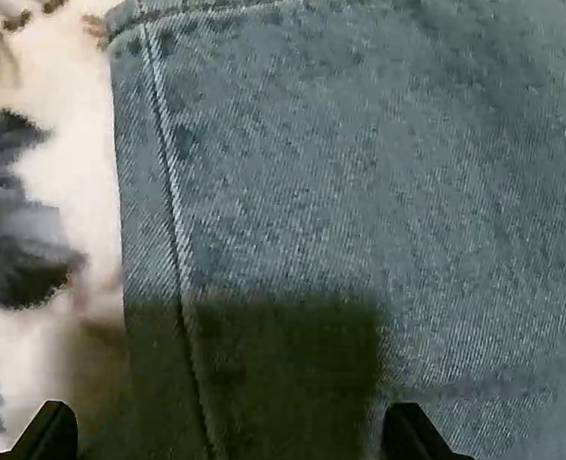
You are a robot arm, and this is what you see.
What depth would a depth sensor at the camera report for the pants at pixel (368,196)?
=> approximately 0.105 metres
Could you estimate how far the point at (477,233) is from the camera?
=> approximately 0.108 metres
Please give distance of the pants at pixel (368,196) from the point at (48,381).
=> approximately 0.088 metres
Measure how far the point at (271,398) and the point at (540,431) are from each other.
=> approximately 0.079 metres
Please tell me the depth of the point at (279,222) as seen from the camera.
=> approximately 0.102 metres
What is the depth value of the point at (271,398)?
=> approximately 0.097 metres
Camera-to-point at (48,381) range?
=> approximately 0.097 metres
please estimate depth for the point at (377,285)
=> approximately 0.103 metres
